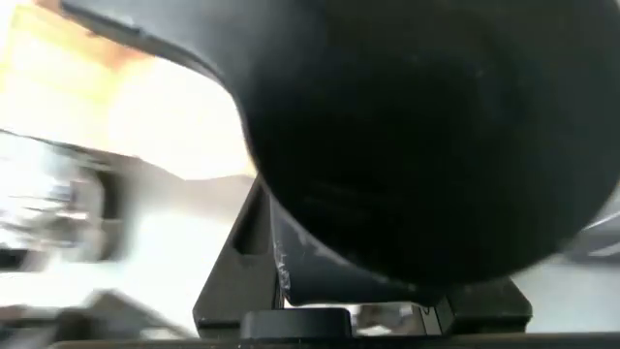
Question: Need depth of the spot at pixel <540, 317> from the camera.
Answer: 0.87 meters

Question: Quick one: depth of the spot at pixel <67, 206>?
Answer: 1.77 meters

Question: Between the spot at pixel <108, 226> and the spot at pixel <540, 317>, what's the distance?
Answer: 2.02 meters

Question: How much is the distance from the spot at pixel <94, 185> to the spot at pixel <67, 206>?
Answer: 0.23 meters

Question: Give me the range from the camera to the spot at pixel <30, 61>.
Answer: 0.83 meters

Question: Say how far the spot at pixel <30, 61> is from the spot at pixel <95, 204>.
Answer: 1.10 meters

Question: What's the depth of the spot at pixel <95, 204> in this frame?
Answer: 1.73 meters

